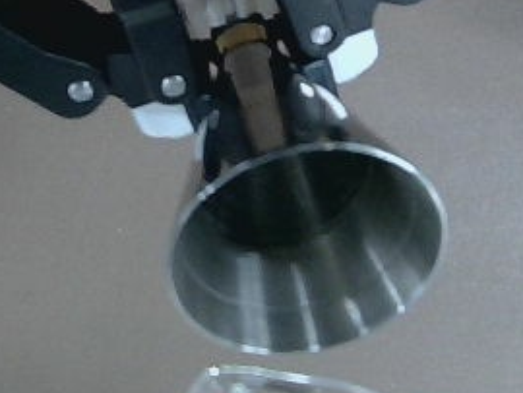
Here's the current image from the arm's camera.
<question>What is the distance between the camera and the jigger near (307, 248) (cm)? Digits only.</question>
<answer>17.3</answer>
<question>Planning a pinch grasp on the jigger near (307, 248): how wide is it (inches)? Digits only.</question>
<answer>1.8</answer>
